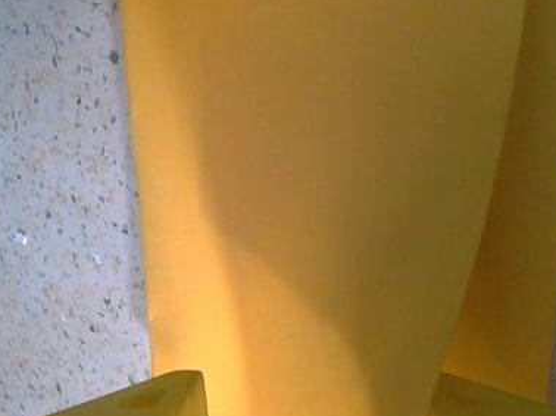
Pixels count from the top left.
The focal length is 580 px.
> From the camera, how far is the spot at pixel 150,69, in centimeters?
The depth is 13.3cm.
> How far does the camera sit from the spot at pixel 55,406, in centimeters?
Estimated at 22.9cm.
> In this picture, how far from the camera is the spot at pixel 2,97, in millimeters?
It's 194mm away.
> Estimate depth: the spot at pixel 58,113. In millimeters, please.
Looks like 170mm.
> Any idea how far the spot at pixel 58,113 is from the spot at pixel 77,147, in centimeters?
roughly 1.3cm
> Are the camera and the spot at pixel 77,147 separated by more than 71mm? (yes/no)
Yes.
